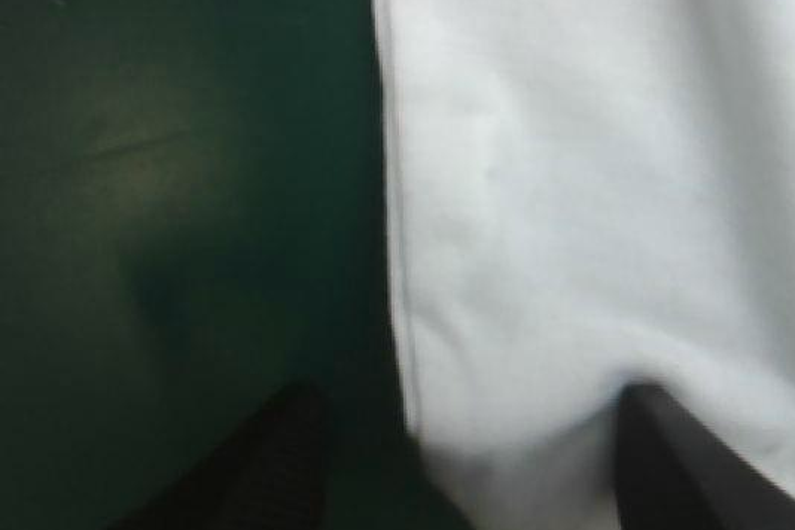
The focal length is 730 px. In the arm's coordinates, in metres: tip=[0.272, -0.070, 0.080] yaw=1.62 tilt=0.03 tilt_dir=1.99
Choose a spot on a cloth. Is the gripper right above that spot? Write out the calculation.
Cloth: pixel (670, 133)
Going straight down, the gripper lands at: (480, 435)
Error right in the picture ≈ 0.028 m
Error up in the picture ≈ 0.048 m
Picture right, in the arm's axes = (cos(yaw), sin(yaw)) = (cos(1.62), sin(1.62)) = (-0.049, 0.999)
Picture up, in the arm's axes = (-sin(yaw), cos(yaw)) = (-0.999, -0.049)
Move = error right × picture right + error up × picture up = 0.028 × (-0.049, 0.999) + 0.048 × (-0.999, -0.049) = (-0.049, 0.026) m
Target = tip + move = (0.272, -0.070) + (-0.049, 0.026) = (0.223, -0.044) m
Distance to move = √((-0.049)² + 0.026²) = 0.055 m
Lined up (within 0.02 m)? 0.055 ≥ 0.02, so no
